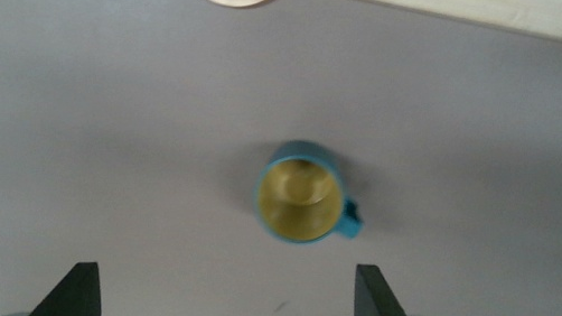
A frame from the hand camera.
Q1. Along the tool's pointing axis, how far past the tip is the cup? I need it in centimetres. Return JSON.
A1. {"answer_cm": 31.3}

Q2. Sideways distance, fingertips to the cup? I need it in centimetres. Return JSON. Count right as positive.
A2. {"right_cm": 6.5}

